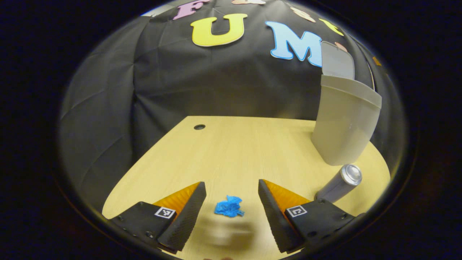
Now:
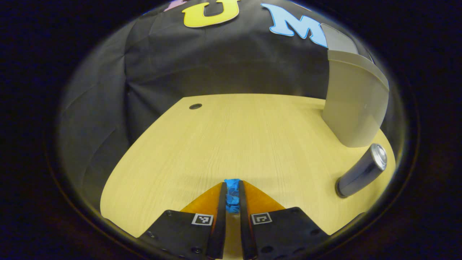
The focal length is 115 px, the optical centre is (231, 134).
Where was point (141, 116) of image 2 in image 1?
[146, 129]
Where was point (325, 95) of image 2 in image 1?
[315, 117]
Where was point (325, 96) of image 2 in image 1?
[315, 118]
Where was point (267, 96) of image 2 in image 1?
[264, 119]
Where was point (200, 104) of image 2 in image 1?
[204, 125]
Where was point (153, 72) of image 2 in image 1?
[161, 88]
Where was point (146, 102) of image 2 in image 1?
[152, 116]
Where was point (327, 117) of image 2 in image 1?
[315, 139]
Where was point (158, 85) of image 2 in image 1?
[165, 102]
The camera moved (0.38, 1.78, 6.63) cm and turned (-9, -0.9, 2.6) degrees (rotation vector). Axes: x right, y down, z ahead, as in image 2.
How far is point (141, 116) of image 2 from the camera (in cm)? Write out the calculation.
Same point in image 1: (146, 129)
Lens distortion: too large to triangulate
Depth ≈ 69.9 cm
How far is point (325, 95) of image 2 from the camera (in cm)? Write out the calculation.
Same point in image 1: (315, 117)
Lens distortion: too large to triangulate
Depth ≈ 47.8 cm
